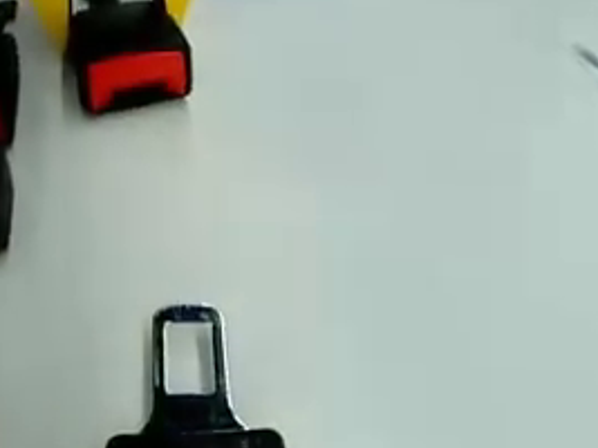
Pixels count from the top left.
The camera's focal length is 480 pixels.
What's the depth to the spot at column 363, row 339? The camera is 16.7 centimeters from the spot at column 363, row 339.
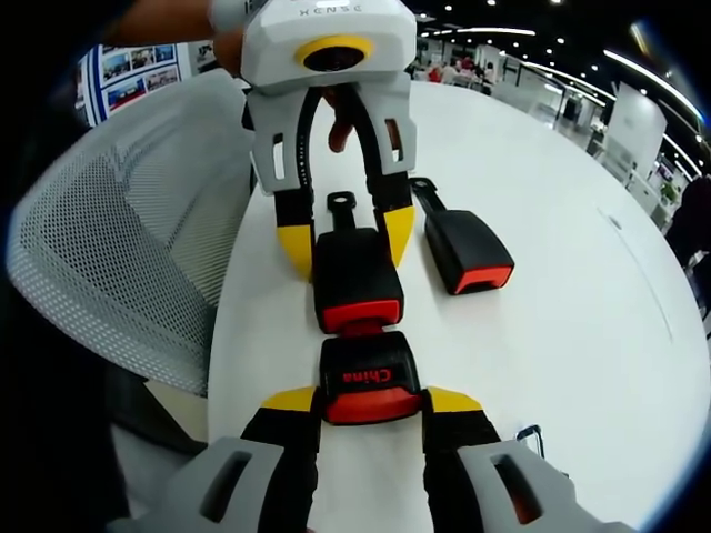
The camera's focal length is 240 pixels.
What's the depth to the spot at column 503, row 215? The camera is 23.1 centimeters from the spot at column 503, row 215.
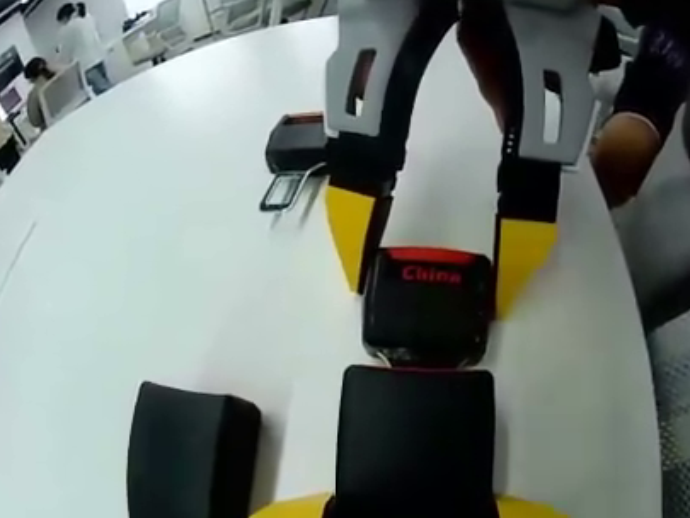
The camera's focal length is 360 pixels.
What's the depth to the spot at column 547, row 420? The camera is 12.0 centimeters from the spot at column 547, row 420.
